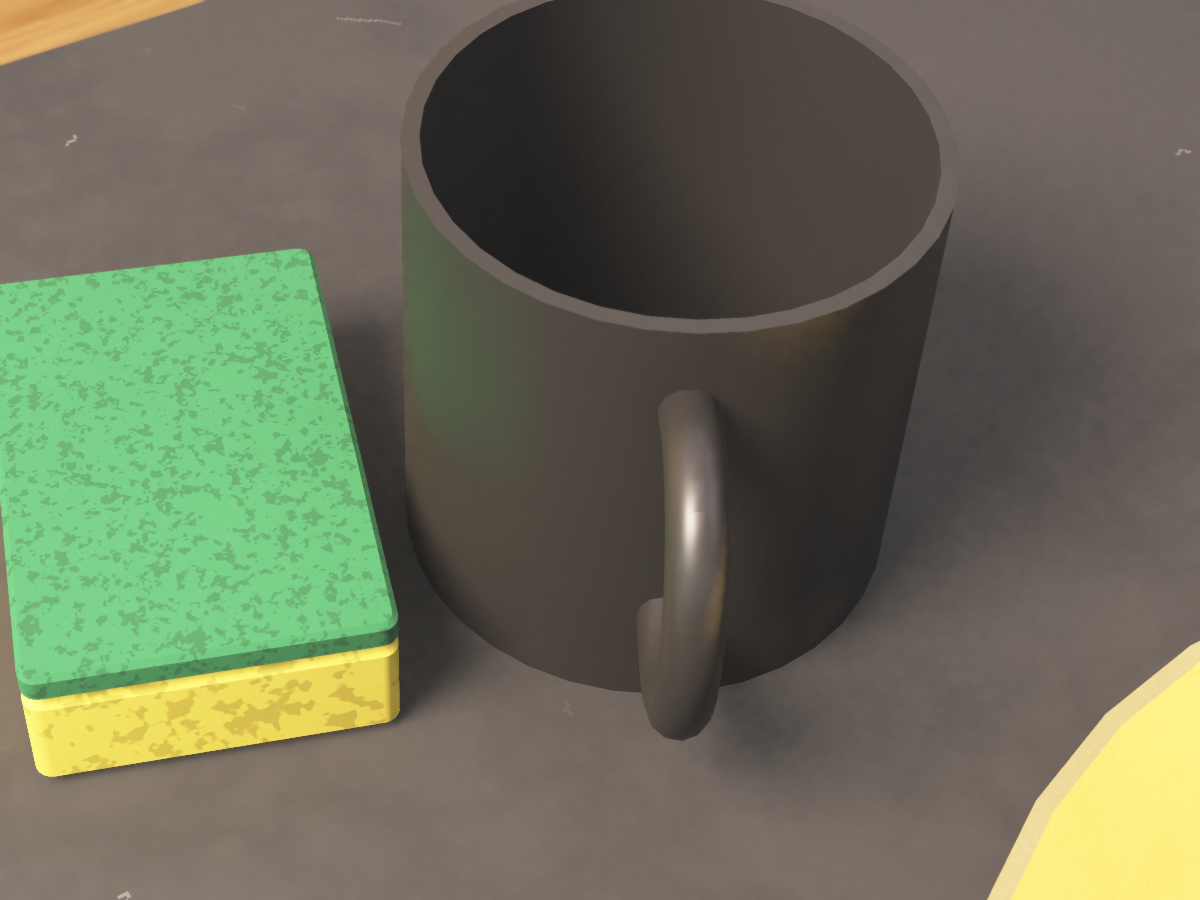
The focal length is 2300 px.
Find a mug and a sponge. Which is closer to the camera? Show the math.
Mug: at (589, 400), depth ≈ 35.7 cm
Sponge: at (186, 515), depth ≈ 39.3 cm
Comparison: 35.7 < 39.3
Closer: mug
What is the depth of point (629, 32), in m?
0.410
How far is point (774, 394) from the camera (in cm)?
35.7
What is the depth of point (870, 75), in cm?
39.7
